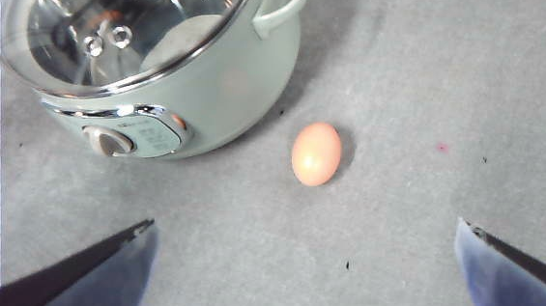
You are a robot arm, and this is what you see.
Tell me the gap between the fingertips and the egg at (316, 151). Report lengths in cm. about 23.7 centimeters
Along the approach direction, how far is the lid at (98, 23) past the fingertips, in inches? about 13.0 inches
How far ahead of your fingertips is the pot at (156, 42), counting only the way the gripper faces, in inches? about 14.4 inches
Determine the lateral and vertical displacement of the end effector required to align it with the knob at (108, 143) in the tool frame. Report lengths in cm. left by 16.7 centimeters, then down by 5.2 centimeters
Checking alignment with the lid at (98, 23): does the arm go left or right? left
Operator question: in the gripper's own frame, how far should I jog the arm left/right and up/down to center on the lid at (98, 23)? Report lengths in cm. left by 21.4 centimeters, then up by 3.0 centimeters
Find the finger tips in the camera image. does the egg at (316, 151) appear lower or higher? higher
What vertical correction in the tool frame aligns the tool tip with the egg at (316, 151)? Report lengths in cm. down by 6.4 centimeters
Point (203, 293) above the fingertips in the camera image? no
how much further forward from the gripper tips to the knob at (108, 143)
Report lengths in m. about 0.214 meters
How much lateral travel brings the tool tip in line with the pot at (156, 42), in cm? left by 17.3 centimeters
